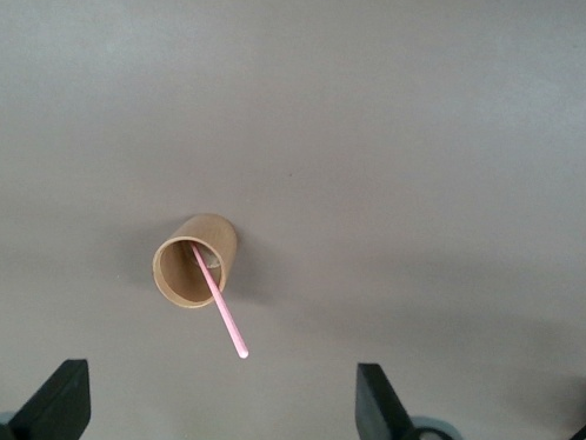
Q: From the camera's view, does the chopstick near (221, 306) sit left or right of the gripper?
A: left
Q: With respect to the wooden cup near (191, 262), what is the relative position of the chopstick near (221, 306) along the camera's left/right, up/down and forward/back axes? In metres, please.
A: right: 0.048, down: 0.031 and back: 0.115
